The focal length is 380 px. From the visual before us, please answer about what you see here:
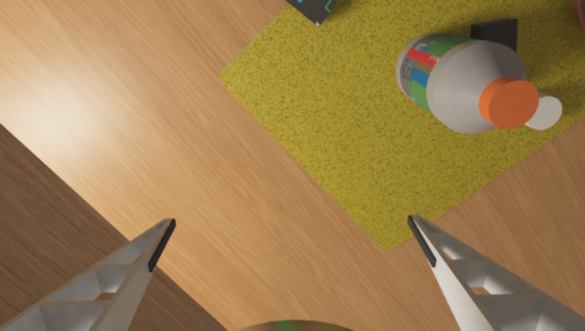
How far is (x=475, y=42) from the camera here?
25.9 centimetres

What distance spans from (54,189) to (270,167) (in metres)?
1.107

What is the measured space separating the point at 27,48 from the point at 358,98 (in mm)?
315

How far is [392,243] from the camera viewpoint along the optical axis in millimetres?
439

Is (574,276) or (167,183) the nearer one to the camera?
(167,183)

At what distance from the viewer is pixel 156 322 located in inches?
56.83

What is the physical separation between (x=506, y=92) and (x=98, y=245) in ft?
4.527

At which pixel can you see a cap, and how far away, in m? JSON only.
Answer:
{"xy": [546, 112], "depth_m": 0.353}

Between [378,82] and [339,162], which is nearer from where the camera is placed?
[378,82]

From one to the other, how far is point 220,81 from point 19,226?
1273 millimetres

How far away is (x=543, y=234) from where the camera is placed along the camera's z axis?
0.439 metres

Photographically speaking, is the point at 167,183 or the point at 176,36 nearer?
the point at 176,36

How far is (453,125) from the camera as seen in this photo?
272 millimetres

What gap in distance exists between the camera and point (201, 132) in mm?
385

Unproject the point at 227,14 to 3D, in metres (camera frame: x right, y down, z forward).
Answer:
(-0.058, -0.137, 0.341)

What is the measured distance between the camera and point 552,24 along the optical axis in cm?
34.6

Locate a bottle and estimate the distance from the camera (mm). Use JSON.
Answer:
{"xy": [467, 82], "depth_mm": 247}

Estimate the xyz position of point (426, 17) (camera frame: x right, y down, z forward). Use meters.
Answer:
(0.122, -0.134, 0.342)

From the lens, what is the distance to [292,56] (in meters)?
0.354
